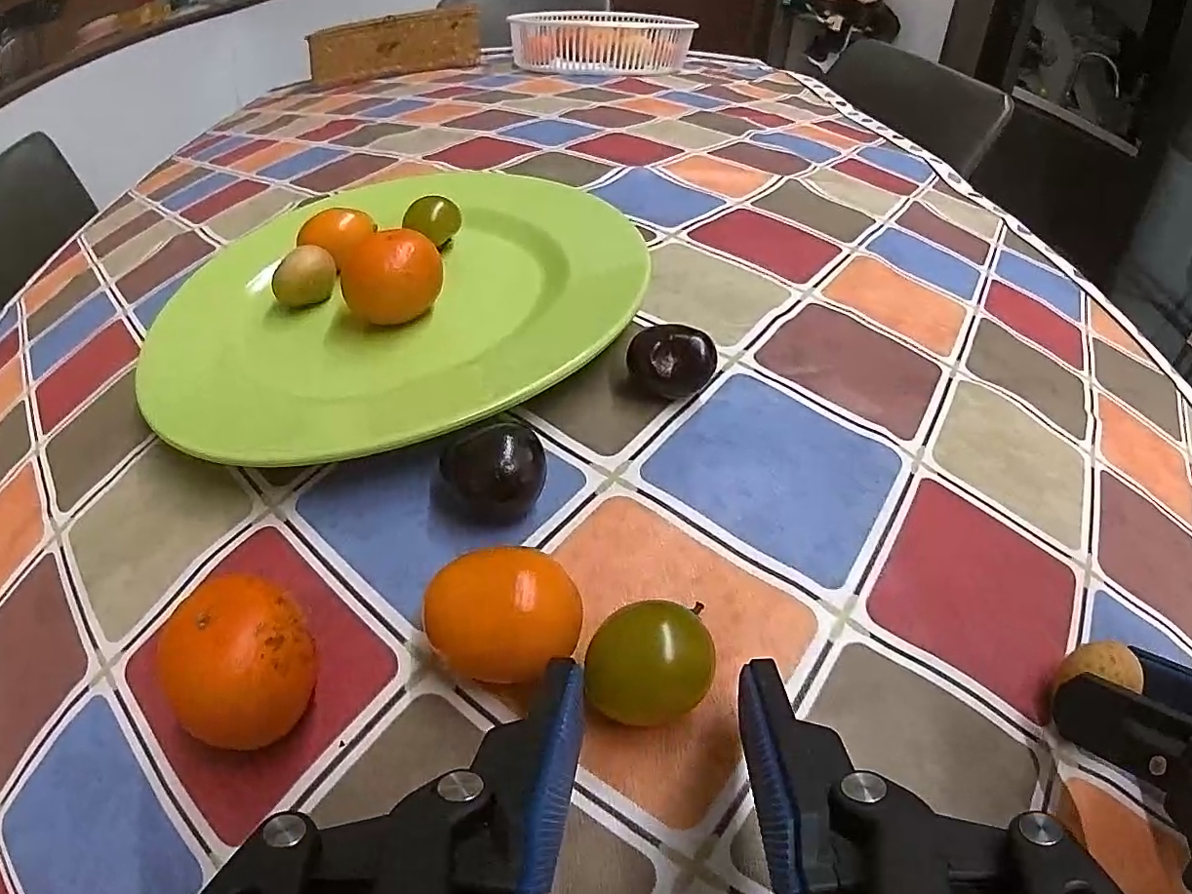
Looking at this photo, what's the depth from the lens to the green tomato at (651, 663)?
11.4 cm
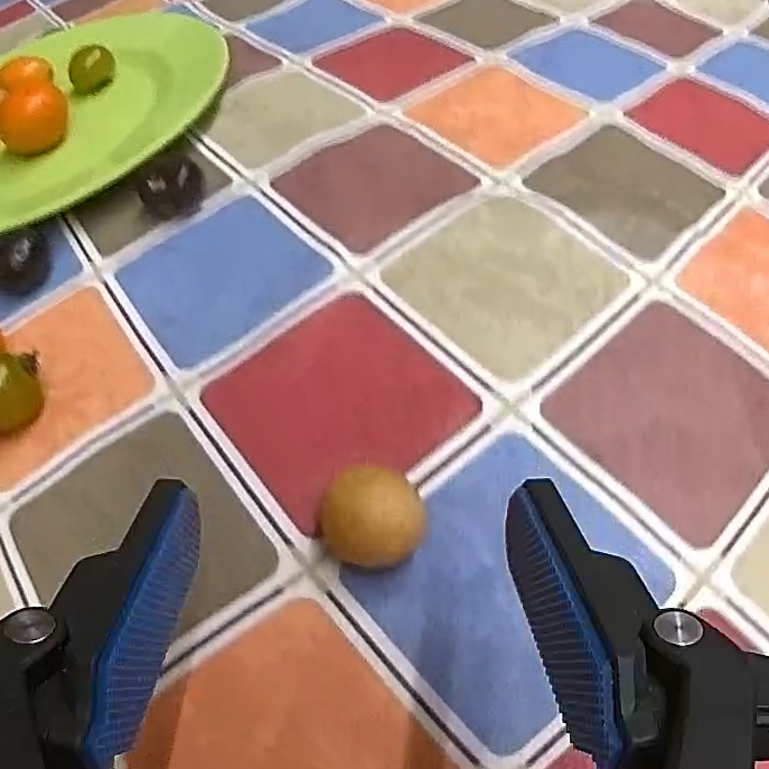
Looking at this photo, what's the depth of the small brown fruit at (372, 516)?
15.9 cm
